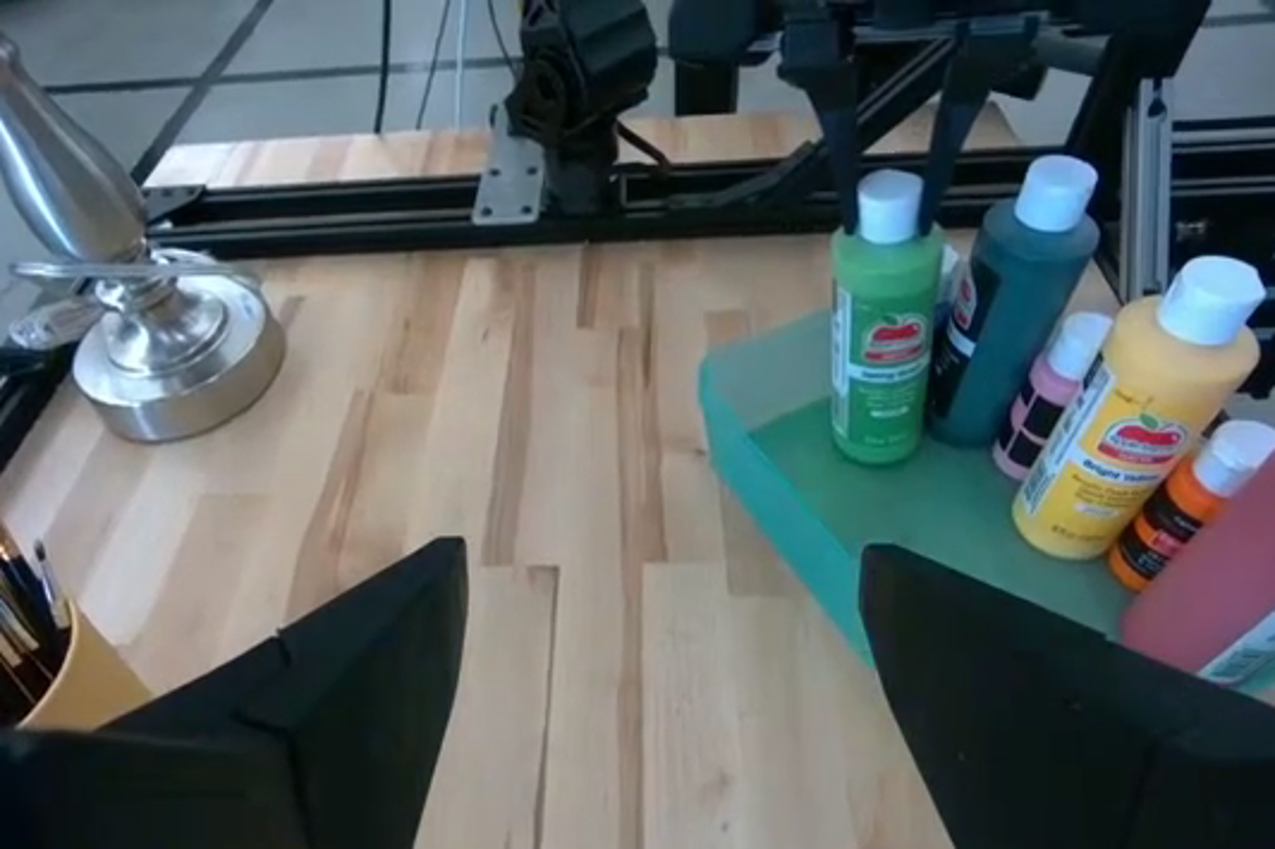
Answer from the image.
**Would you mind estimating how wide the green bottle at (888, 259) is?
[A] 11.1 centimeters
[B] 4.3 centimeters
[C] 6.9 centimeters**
B

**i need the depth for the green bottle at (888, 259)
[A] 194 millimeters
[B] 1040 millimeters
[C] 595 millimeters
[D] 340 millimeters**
D

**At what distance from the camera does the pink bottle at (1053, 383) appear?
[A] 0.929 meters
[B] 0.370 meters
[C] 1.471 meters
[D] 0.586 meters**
B

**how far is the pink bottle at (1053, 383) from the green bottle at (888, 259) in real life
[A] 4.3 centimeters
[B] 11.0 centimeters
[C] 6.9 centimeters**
B

